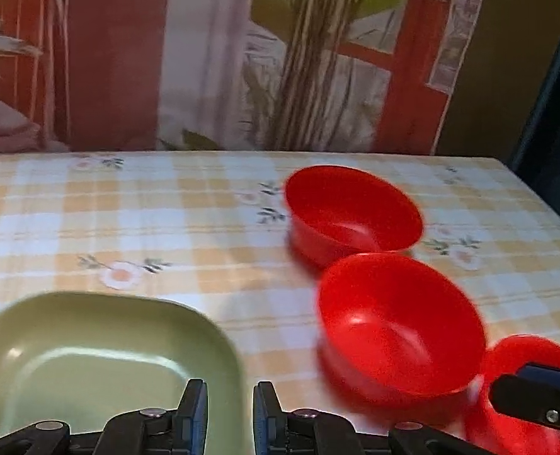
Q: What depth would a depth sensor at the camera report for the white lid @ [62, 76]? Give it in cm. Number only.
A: Can't see any white lid
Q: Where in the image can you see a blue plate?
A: Not visible
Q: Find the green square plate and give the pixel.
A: [85, 358]
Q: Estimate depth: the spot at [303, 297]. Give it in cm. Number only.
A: 32.2
